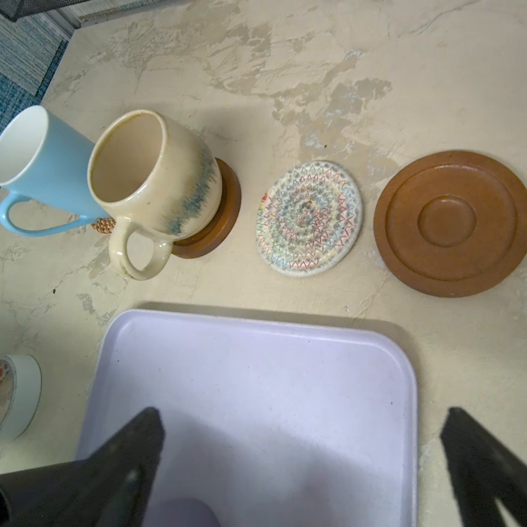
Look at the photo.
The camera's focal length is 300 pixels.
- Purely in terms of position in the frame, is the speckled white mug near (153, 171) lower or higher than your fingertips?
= higher
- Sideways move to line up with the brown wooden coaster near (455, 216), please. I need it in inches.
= 4.6 to the right
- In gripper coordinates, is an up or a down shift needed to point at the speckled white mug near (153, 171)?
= up
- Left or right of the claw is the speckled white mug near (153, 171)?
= left
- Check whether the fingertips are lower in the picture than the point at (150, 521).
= no
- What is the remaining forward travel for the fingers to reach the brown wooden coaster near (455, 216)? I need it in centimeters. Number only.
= 15.8
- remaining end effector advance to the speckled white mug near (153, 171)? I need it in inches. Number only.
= 6.7
